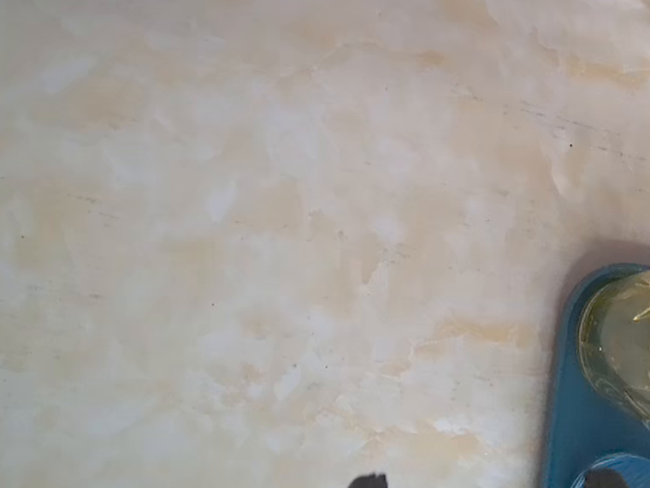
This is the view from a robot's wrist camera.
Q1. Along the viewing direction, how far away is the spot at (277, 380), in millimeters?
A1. 278 mm

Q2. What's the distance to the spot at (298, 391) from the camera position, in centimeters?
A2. 27.8 cm

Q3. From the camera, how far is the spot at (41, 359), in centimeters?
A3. 28.0 cm

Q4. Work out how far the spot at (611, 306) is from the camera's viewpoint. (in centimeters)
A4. 24.3 cm

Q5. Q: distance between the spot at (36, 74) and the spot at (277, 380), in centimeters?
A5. 16.2 cm

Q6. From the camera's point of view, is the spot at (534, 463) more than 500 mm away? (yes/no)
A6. no

